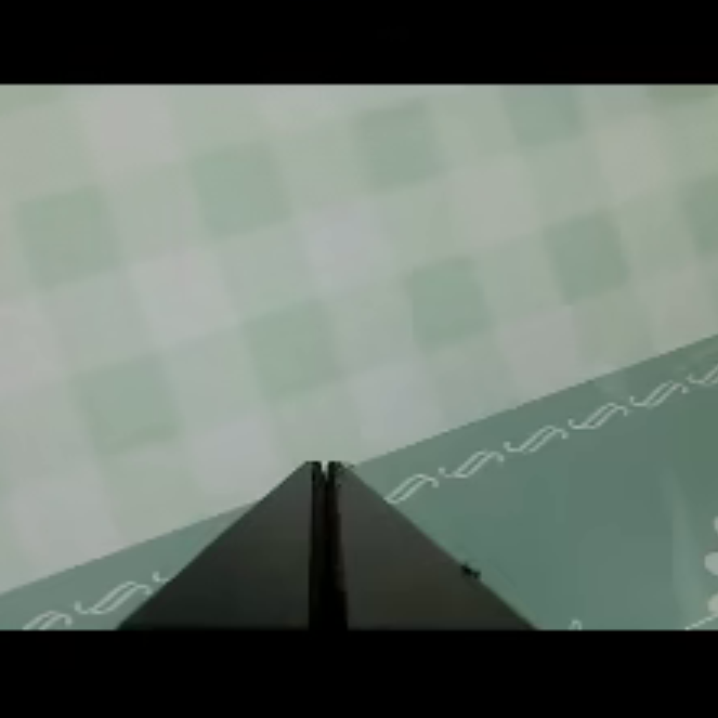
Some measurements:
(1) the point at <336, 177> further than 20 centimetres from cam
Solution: Yep.
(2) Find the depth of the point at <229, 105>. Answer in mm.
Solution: Roughly 356 millimetres from the viewpoint.
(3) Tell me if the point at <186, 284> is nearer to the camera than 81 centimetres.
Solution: Yep.
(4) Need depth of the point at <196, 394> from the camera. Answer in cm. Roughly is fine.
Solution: Roughly 34 centimetres.
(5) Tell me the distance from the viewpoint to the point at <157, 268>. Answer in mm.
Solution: 344 millimetres, roughly.
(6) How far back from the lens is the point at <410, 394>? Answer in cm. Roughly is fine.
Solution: About 37 centimetres.
